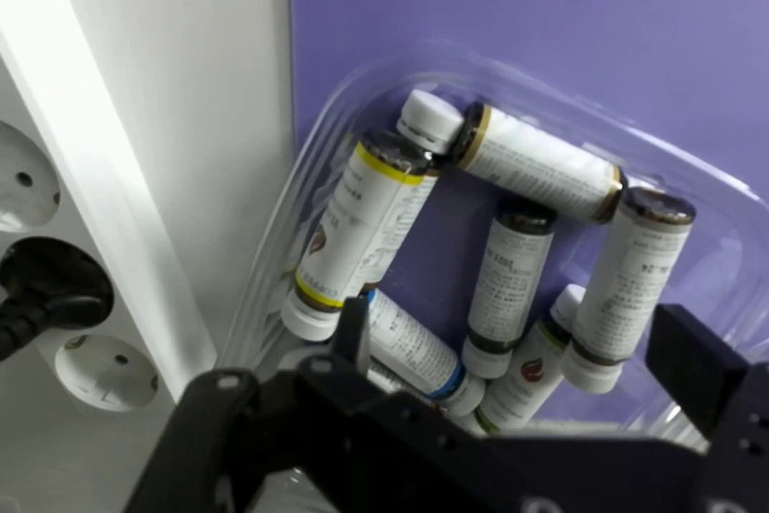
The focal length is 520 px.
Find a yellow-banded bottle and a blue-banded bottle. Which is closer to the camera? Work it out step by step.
Yellow-banded bottle: at (362, 229), depth ~ 16.9 cm
Blue-banded bottle: at (416, 346), depth ~ 22.5 cm
Compare the depths: 16.9 < 22.5
Closer to the camera: yellow-banded bottle
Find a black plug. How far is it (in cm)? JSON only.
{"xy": [55, 281], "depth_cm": 18.0}
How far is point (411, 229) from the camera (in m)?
0.220
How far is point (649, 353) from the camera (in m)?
0.161
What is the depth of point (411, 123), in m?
0.179
